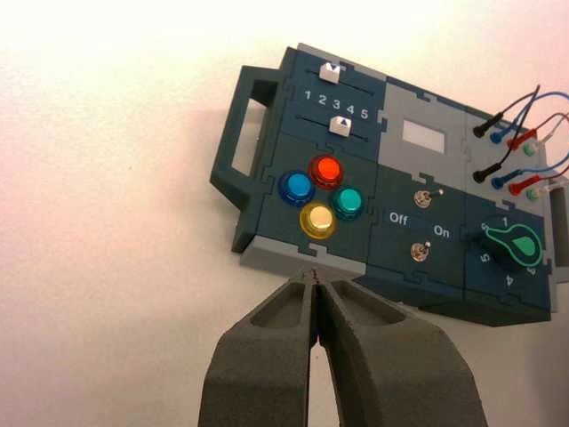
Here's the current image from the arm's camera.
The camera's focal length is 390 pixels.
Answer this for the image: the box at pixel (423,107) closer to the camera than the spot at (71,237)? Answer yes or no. No
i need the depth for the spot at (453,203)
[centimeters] 37.4 centimeters
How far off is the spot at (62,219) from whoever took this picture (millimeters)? 354 millimeters
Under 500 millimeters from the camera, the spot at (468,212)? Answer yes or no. Yes
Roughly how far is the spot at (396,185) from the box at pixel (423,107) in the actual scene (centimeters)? 10.4 centimeters
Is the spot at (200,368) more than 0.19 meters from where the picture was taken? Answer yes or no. Yes
